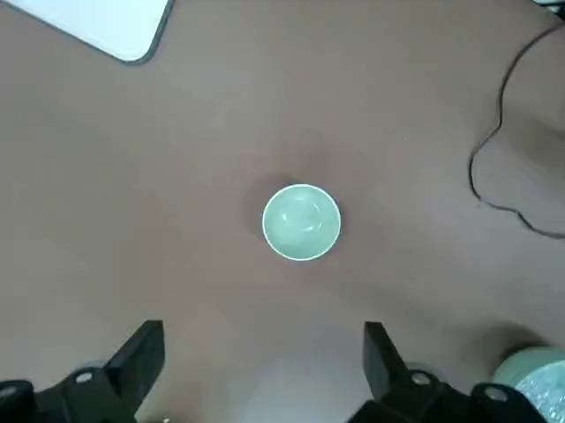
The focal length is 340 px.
Laterally, the small bowl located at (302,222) lies away from the gripper tips by 1.2 inches right.
